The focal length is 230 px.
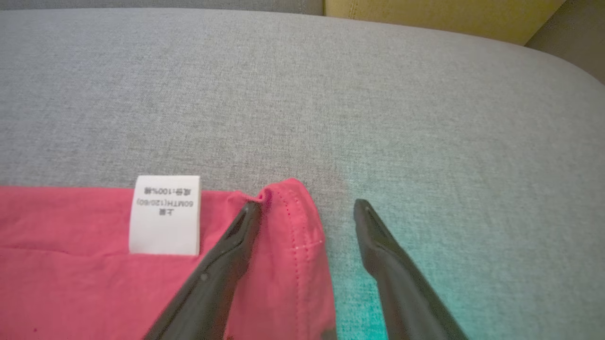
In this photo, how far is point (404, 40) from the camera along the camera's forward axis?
0.634ft

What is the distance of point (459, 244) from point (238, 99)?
0.144 metres

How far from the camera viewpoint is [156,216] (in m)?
0.091

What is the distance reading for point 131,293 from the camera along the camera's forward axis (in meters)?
0.086

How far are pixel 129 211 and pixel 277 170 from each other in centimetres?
6.8

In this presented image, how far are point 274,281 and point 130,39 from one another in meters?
0.201

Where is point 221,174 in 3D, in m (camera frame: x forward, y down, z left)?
(0.117, -0.007, 0.041)

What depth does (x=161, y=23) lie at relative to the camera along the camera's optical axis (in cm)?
17.9

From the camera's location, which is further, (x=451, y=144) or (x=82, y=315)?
(x=451, y=144)

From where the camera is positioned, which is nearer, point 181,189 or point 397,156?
point 181,189

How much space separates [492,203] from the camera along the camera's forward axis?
12.5 cm

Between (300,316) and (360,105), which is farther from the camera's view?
(360,105)

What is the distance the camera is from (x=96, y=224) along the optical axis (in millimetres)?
96

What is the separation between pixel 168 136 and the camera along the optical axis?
125 mm

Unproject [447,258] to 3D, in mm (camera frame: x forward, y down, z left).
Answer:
(110, 33, -69)

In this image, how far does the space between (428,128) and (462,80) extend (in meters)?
0.066

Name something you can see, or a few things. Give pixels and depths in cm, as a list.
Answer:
- label (165,214): 9.2 cm

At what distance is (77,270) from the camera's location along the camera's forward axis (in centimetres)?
8.8
